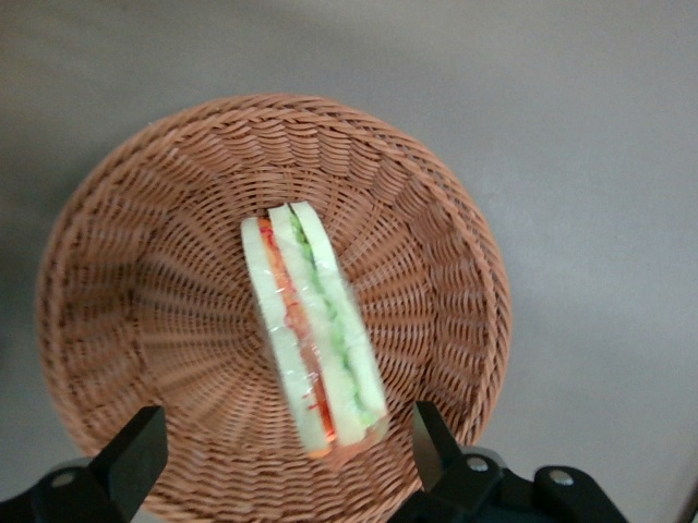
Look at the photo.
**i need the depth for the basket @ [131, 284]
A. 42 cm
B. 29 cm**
B

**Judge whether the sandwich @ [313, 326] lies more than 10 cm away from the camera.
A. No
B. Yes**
B

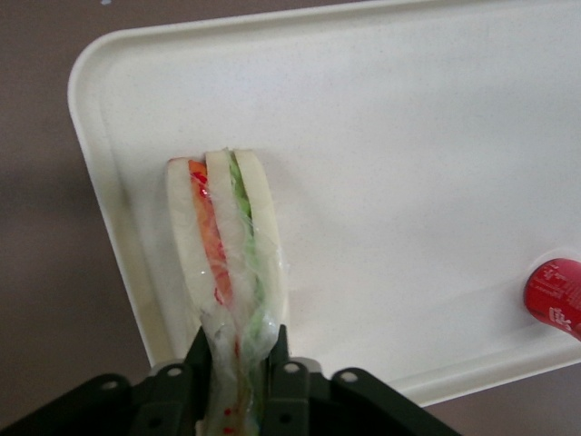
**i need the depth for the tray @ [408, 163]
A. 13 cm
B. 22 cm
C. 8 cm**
B

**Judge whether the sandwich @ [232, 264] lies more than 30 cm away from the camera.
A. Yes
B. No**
B

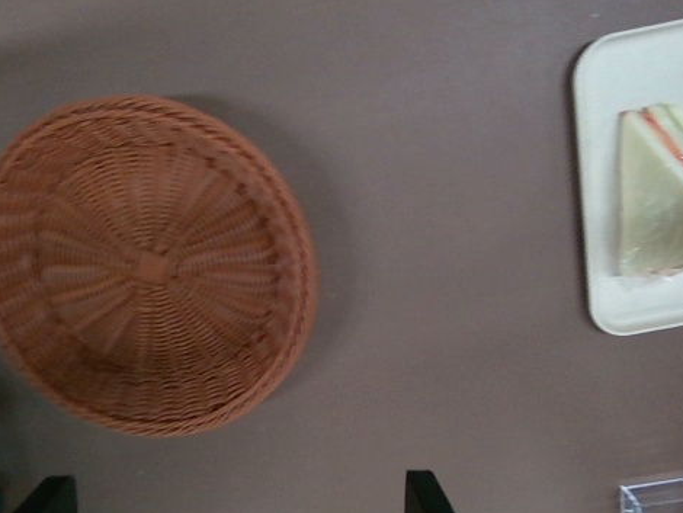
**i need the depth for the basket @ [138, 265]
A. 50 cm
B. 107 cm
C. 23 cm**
A

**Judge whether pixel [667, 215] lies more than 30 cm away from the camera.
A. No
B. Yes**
B

